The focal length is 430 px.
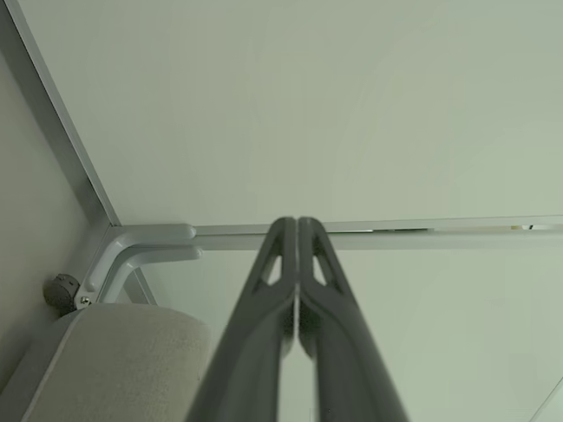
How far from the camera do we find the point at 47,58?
2.157ft

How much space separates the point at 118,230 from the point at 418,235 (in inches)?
24.58

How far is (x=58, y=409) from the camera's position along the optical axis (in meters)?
0.557

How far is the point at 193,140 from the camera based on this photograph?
75.1 cm

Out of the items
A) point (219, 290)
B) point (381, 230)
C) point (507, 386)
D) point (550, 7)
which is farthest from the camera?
point (507, 386)

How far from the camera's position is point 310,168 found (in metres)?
0.779

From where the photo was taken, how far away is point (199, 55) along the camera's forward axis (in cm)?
64.5

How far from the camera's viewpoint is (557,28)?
0.586 meters

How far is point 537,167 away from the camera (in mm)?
751

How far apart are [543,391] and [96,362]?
1.264 meters

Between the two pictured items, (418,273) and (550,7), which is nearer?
(550,7)

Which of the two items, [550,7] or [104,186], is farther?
[104,186]

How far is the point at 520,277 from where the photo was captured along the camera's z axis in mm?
926

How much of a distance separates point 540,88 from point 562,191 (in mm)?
236

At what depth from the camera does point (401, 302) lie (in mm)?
1004

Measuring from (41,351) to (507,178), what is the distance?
83.5cm

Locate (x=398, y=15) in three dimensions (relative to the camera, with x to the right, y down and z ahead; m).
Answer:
(0.165, -0.274, 0.591)

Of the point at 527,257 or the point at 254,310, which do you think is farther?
the point at 527,257

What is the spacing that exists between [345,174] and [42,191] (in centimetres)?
55.4

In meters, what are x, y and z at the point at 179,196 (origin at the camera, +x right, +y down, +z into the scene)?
(-0.200, -0.029, 0.843)

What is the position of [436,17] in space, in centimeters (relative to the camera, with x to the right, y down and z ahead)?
(21.8, -27.1, 59.0)

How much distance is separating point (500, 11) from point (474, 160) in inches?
10.11

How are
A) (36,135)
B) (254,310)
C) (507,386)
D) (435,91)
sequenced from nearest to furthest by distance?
1. (254,310)
2. (435,91)
3. (36,135)
4. (507,386)
